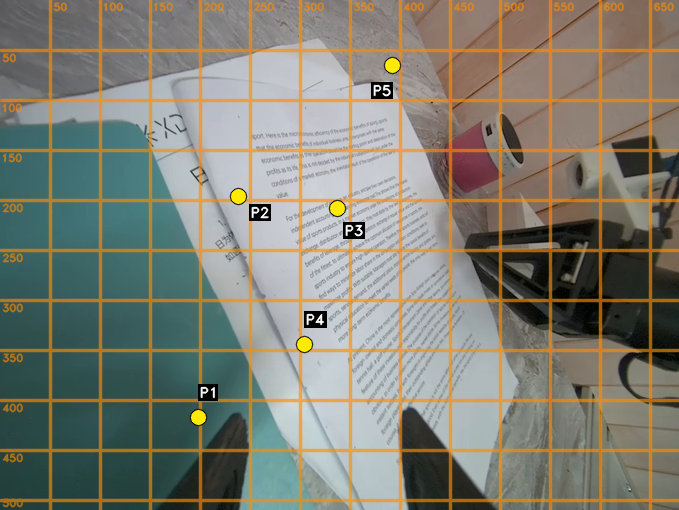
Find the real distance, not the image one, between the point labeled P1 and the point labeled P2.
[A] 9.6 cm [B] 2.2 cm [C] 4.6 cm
A
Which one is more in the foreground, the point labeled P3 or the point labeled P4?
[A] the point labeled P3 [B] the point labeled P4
B
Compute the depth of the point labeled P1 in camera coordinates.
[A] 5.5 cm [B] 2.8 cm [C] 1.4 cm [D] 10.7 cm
D
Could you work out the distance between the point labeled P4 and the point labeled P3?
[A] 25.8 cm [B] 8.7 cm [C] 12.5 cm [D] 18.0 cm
B
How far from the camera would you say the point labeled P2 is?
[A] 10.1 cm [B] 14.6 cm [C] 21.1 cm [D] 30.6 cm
B
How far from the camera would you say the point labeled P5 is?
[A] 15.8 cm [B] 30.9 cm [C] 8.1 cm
B
